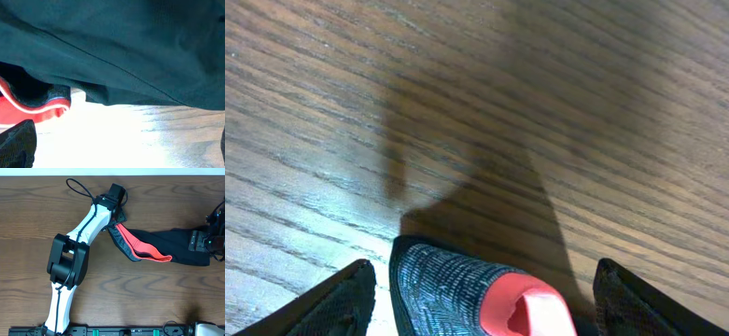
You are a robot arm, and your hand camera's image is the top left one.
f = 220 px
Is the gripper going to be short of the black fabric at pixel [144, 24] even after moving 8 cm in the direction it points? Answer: yes
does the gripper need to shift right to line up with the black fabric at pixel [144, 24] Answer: yes
